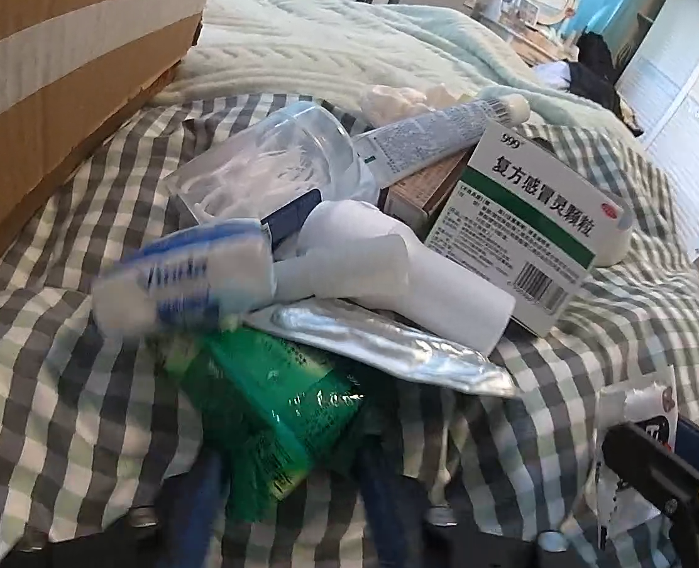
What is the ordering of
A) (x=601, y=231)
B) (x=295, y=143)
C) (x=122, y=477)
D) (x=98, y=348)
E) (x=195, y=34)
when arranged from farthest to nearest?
1. (x=195, y=34)
2. (x=295, y=143)
3. (x=601, y=231)
4. (x=98, y=348)
5. (x=122, y=477)

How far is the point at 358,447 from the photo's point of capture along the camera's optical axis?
0.108m

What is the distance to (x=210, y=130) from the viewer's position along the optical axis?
0.744 ft

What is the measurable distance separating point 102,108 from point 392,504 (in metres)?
0.219

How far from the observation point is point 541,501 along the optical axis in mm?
128

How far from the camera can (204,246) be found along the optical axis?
0.350 ft

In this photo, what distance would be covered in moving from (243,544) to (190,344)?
0.075 meters

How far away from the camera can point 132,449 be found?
0.107 m

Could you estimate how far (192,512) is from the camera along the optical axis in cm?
6.9

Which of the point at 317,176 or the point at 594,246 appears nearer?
the point at 594,246

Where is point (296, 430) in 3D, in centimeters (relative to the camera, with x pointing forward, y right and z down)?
(10.0, -1.4, 4.0)

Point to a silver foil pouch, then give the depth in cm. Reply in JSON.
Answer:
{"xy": [379, 344], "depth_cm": 12.4}

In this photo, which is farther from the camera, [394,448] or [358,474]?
[394,448]

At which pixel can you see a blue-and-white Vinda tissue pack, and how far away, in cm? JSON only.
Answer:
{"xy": [186, 286], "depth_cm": 10.4}

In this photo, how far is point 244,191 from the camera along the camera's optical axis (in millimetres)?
189

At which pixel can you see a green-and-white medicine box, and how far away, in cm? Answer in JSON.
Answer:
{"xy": [523, 224], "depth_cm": 16.8}

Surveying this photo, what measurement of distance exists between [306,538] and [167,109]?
0.965ft

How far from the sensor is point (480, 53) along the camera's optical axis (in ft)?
1.739

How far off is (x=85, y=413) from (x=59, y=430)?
12 mm

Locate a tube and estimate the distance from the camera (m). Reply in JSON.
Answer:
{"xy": [430, 135], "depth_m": 0.194}

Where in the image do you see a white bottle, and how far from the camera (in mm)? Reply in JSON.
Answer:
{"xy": [430, 286], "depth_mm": 167}

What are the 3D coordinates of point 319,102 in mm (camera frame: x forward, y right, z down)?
(270, -18, -137)

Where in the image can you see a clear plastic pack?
(280, 167)
